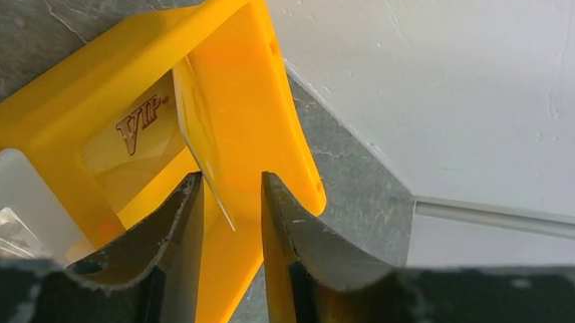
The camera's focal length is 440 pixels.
Would the centre of the photo get closer to the orange-tan plastic credit card at pixel 141,138 if the orange-tan plastic credit card at pixel 141,138 were nudged slightly leftward?
=> No
If the orange-tan plastic credit card at pixel 141,138 is the target, is a leftward correction in the camera view the wrong move?
=> No
